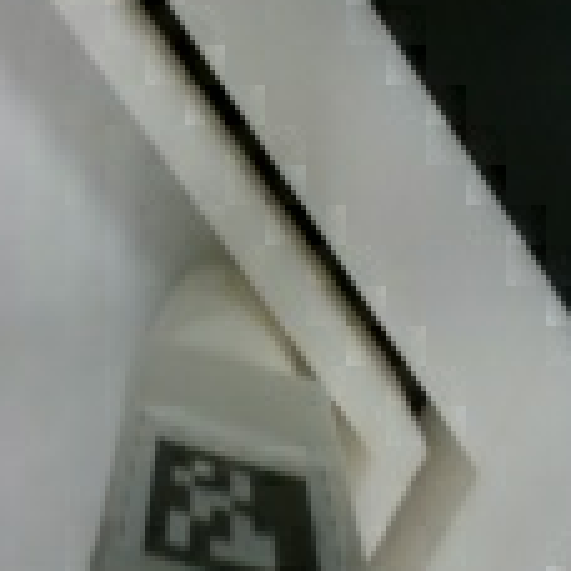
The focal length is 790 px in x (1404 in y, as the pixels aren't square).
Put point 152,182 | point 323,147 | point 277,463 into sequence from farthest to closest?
1. point 152,182
2. point 323,147
3. point 277,463

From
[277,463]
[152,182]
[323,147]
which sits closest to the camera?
[277,463]

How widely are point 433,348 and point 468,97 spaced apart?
0.035 m

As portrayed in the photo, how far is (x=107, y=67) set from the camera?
12.4cm

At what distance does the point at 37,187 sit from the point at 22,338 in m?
0.018

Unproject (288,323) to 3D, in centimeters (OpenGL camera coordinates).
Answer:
(0.0, -0.4, -13.3)

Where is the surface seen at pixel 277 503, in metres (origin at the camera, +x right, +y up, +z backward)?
(-0.001, -0.016, -0.102)

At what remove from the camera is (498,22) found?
0.157 m

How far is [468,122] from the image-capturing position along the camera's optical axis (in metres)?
0.158

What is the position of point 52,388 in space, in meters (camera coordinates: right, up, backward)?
(-0.048, -0.012, -0.158)

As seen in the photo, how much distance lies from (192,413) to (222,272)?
1.49 inches

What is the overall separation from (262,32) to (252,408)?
0.034m

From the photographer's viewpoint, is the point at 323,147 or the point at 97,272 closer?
the point at 323,147

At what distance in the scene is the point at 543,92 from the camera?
159 millimetres

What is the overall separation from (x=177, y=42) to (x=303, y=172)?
28mm

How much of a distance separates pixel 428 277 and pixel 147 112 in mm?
49

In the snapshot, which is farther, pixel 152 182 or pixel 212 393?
pixel 152 182

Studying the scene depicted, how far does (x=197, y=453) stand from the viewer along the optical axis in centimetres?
10.6

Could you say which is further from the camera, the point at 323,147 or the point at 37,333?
the point at 37,333

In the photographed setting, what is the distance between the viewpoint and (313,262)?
0.136m

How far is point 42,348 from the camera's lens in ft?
0.513

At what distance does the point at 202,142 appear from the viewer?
0.418 ft

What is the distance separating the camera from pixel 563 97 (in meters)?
0.160
